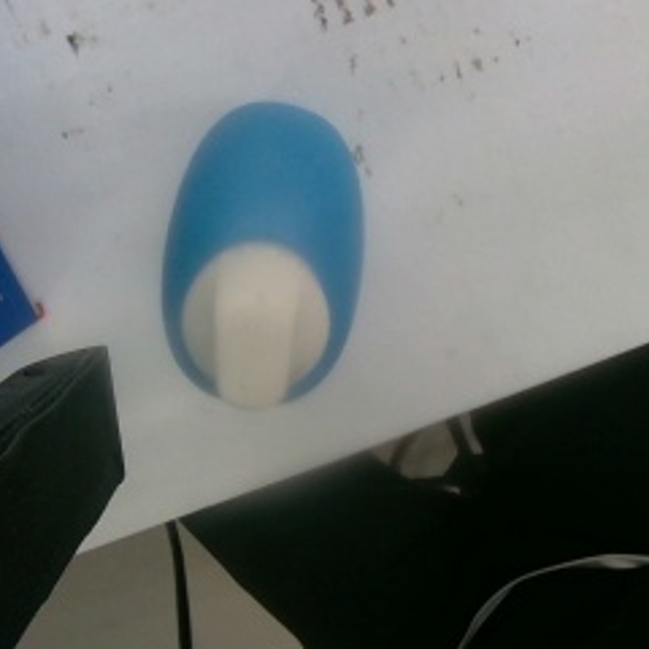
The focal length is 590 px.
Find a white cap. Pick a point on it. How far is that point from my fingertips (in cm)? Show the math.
Where the fingertips would meet: pixel (397, 358), depth ~ 11.2 cm
White cap: pixel (258, 320), depth ~ 12.4 cm
Ahead = object depth - fingertip depth = 12.4 - 11.2 = 1.2 cm
Right of the fingertips ~ -2.8 cm
Down from the fingertips ~ -0.7 cm
Distance = sqrt(ahead**2 + right**2 + down**2) = sqrt(1.2**2 + (-2.8)**2 + (-0.7)**2) = 3.1 cm
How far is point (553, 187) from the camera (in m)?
0.32
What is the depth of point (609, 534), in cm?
48.8
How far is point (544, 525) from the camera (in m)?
0.51
